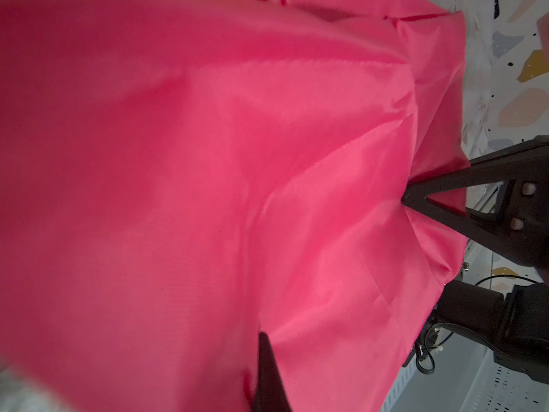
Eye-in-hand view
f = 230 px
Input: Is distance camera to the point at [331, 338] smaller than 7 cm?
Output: No.
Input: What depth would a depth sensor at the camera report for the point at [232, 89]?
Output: Its depth is about 8.6 cm.
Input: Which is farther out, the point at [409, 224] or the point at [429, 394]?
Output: The point at [429, 394] is further away.
